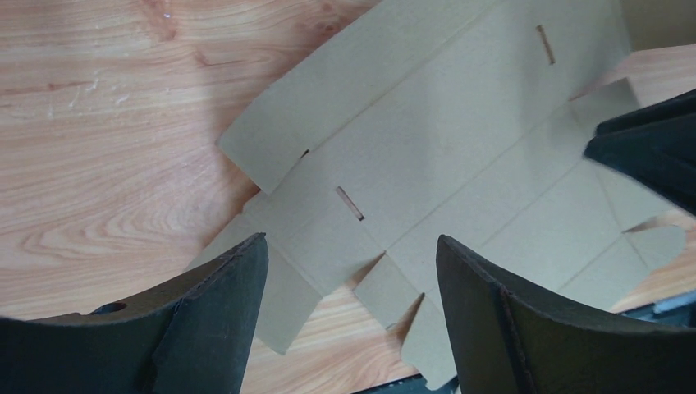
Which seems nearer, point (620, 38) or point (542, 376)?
point (542, 376)

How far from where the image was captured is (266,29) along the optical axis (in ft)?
0.665

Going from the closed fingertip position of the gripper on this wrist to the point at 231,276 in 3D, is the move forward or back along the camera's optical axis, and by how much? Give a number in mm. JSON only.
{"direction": "back", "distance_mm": 46}

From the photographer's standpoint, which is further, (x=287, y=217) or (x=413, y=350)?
(x=413, y=350)

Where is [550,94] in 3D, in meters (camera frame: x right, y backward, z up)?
(0.144, -0.260, 0.078)

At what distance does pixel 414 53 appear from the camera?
227 mm

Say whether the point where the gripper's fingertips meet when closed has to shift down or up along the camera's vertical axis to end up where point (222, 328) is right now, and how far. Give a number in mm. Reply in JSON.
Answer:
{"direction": "down", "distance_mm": 18}

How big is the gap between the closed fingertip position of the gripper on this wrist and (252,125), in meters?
0.104

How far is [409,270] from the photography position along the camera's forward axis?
26.7 centimetres

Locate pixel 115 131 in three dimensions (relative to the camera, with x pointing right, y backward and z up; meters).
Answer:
(-0.134, -0.197, 0.038)

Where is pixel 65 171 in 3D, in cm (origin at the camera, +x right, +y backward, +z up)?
(-16.1, -19.5, 1.6)

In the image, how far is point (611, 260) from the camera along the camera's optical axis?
319mm

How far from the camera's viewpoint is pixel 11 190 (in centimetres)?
19.1

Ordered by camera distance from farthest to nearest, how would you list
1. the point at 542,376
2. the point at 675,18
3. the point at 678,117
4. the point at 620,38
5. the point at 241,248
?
the point at 620,38 > the point at 675,18 > the point at 678,117 > the point at 241,248 > the point at 542,376

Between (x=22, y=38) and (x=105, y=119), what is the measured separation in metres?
0.050

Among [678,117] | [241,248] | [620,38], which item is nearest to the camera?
[241,248]

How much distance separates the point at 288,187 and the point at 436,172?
0.104 meters

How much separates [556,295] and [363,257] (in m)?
0.173

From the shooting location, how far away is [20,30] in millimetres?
175

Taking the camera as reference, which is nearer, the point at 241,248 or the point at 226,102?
the point at 241,248

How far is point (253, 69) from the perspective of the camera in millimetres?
206

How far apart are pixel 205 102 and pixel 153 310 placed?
16.2 centimetres

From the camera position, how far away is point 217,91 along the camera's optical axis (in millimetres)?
204

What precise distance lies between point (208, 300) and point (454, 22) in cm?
22.3

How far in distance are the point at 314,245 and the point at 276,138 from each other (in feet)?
0.251

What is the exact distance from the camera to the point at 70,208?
20.1cm

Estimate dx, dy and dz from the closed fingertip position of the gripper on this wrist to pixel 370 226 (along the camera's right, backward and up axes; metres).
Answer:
(0.013, -0.101, -0.001)
